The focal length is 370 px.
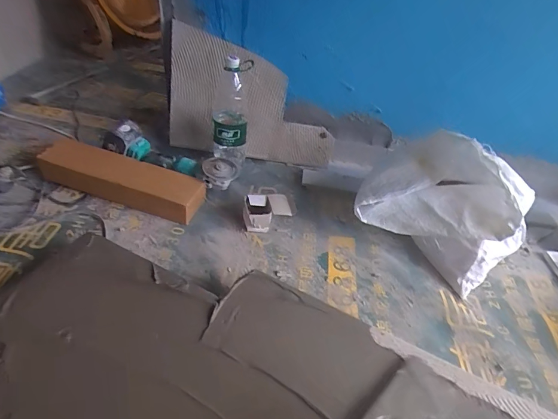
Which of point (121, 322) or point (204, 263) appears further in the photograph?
point (204, 263)

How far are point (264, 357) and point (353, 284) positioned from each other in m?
0.28

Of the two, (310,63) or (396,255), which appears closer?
(396,255)

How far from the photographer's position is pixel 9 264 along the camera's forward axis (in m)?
0.74

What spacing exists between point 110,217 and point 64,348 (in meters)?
0.35

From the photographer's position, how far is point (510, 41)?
3.503 ft

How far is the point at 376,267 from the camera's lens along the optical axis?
2.856 ft

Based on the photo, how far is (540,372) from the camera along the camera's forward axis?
2.352 ft

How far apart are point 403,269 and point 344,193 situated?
0.28 metres

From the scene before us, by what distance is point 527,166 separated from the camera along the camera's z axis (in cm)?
113.1

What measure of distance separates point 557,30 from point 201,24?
94.4 centimetres

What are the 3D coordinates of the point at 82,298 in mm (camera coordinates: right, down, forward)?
(-345, 156, 646)

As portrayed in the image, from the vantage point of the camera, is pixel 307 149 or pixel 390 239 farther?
pixel 307 149

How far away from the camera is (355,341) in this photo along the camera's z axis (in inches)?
25.83

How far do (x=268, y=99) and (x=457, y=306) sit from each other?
0.70 meters

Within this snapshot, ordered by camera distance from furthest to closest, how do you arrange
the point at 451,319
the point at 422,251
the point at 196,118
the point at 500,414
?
the point at 196,118
the point at 422,251
the point at 451,319
the point at 500,414

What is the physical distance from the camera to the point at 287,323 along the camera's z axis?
66.9cm

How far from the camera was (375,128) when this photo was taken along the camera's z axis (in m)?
1.10

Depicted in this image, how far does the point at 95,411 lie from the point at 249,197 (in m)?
0.54

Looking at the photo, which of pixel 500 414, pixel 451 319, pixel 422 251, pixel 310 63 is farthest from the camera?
pixel 310 63

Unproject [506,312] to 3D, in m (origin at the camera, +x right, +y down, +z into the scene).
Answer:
(0.502, 0.228, 0.812)

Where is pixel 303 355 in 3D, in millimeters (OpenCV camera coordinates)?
(43, 253, 639)

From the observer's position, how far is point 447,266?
858 mm
